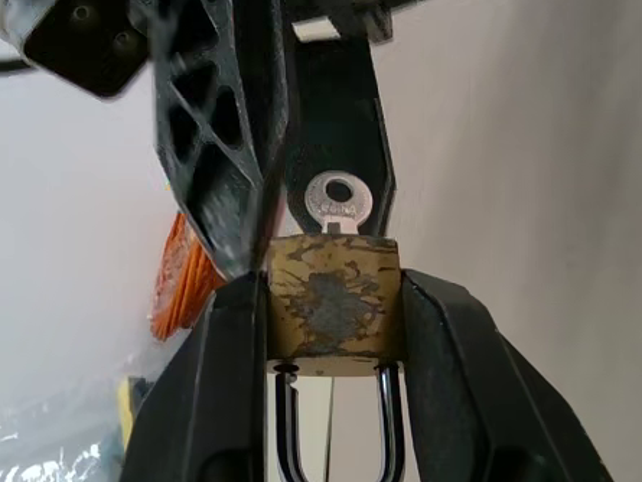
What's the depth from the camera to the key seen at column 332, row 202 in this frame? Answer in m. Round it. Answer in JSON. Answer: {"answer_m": 0.12}
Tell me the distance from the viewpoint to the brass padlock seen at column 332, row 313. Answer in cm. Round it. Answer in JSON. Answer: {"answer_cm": 9}
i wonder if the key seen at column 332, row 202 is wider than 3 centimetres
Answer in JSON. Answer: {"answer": false}
